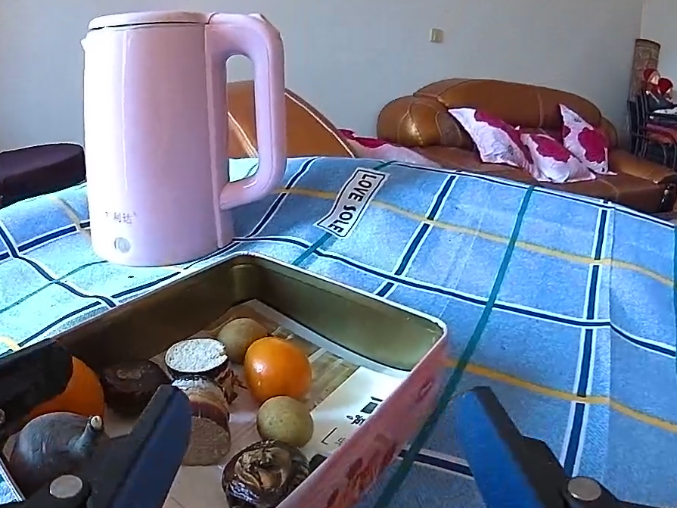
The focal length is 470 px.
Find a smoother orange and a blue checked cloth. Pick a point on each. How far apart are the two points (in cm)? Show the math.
Smoother orange: pixel (276, 365), depth ≈ 23.0 cm
Blue checked cloth: pixel (675, 369), depth ≈ 24.9 cm
Offset across the image ≈ 27.0 cm
Depth offset = 24.9 - 23.0 = 1.9 cm
Distance = √(offset across the image² + depth offset²) = √(27.0² + 1.9²) = 27.1 cm
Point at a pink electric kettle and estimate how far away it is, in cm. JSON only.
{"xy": [163, 194], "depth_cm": 36.7}
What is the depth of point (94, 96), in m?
0.34
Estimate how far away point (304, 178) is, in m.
0.49
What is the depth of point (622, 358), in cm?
25.9
